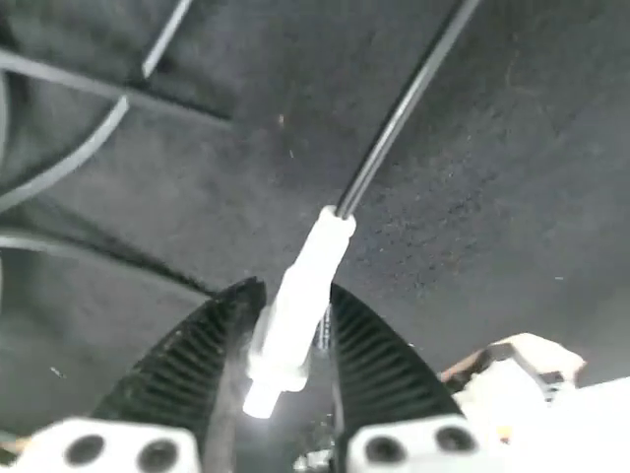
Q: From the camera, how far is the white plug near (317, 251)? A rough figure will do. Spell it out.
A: One hundred fifteen millimetres
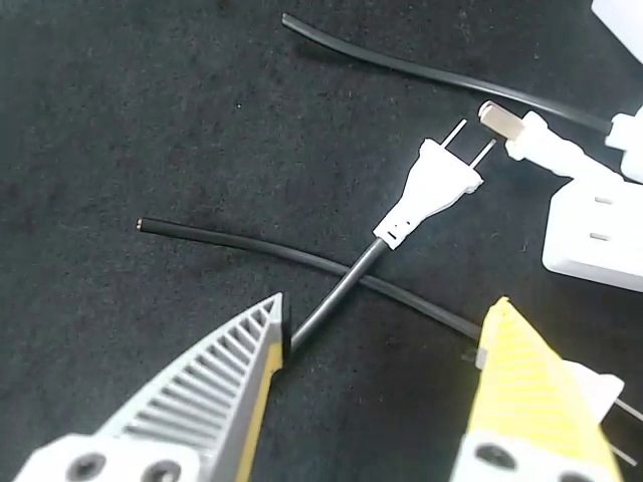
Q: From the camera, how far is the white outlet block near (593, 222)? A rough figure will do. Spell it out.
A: One hundred thirty-seven millimetres
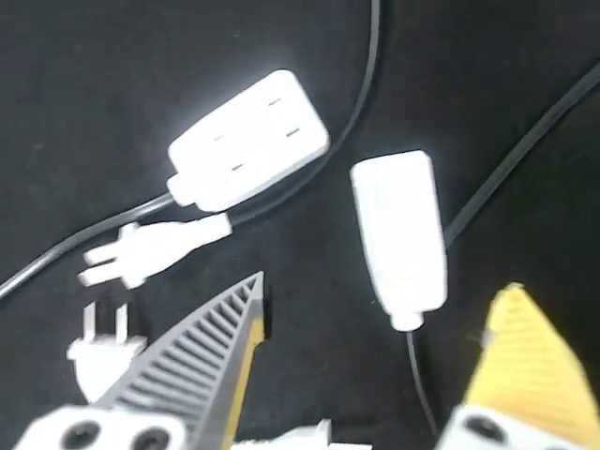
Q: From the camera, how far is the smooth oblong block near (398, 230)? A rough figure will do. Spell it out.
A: One hundred thirty-six millimetres
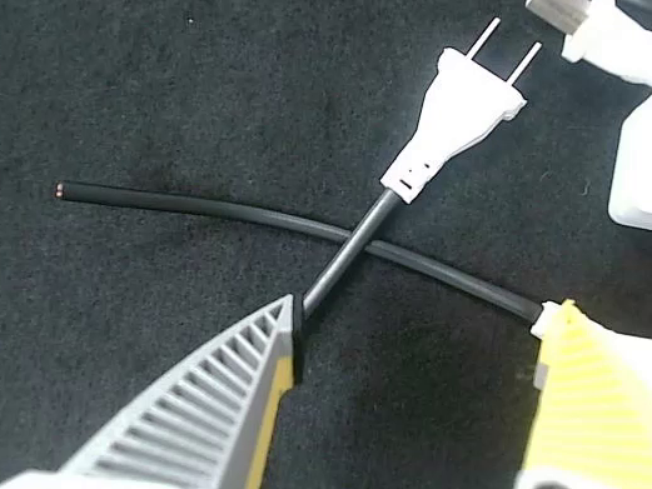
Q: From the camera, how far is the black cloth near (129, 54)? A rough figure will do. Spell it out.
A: One hundred sixty-seven millimetres
